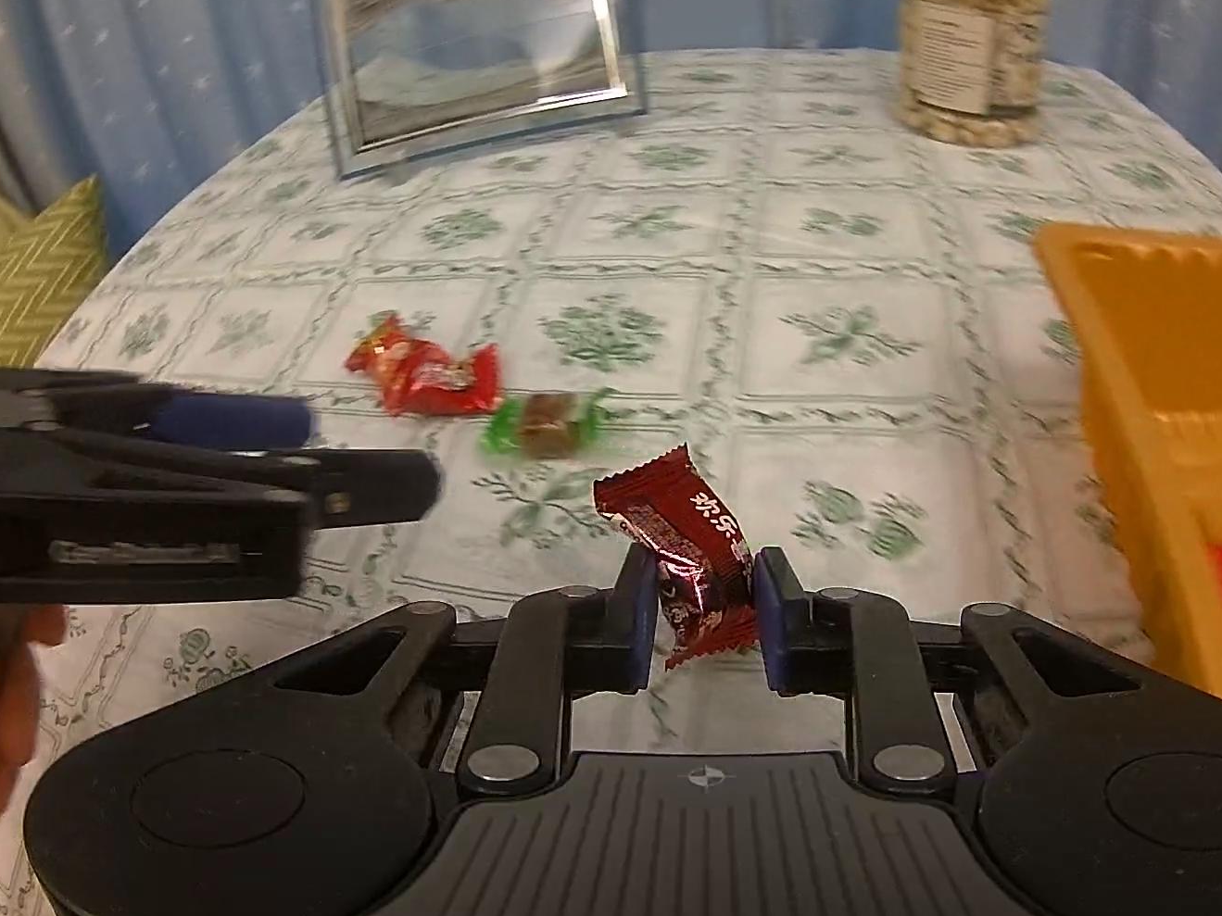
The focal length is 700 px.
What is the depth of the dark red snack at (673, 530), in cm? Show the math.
Actual size ≈ 4.3 cm
Edge pixels: (644, 464), (726, 648)
Apparent size = sqrt((726 - 644)^2 + (648 - 464)^2) = 201 px
Depth = focal length * actual size / apparent size = 700 * 4.3 / 201 = 15.0 cm
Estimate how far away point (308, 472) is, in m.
0.128
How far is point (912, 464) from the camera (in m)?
0.218
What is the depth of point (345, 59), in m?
0.380
